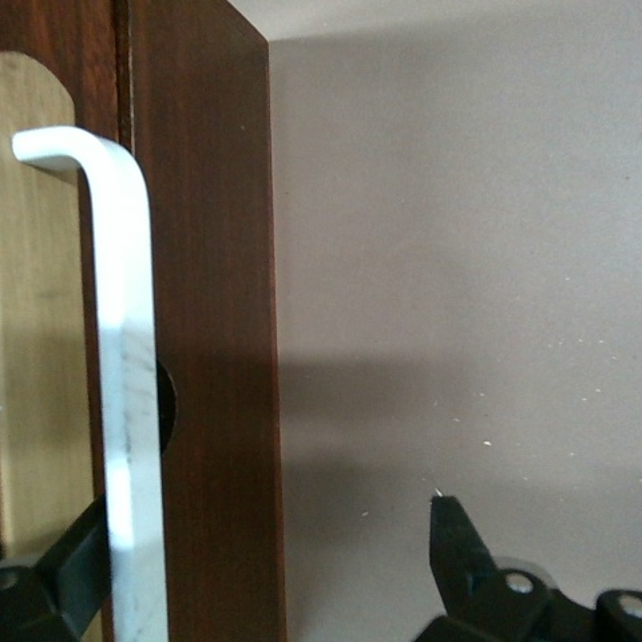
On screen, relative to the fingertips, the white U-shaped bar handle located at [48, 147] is higher.
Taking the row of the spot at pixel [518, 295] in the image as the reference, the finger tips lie below it.
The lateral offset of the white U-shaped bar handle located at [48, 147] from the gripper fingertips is 5 centimetres left.
